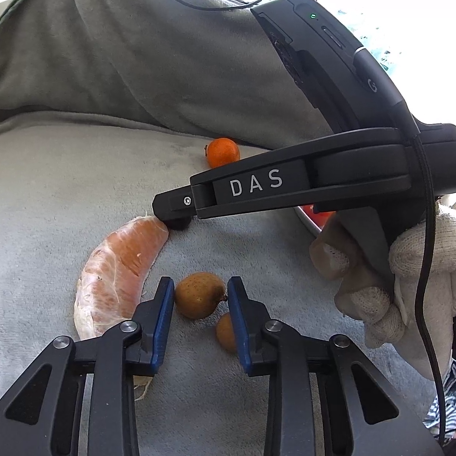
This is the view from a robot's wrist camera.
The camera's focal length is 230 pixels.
Prompt: If the peeled citrus segment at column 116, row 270 and the small brownish fruit at column 198, row 295 were packed into a tray keeping their left-to-right order from the photo, which end would the small brownish fruit at column 198, row 295 go in, left or right?
Response: Right

Prompt: Horizontally in the camera view, the space between the peeled citrus segment and the small brownish fruit at column 198, row 295 lies on which side of the peeled citrus segment, left or right?
Response: Right

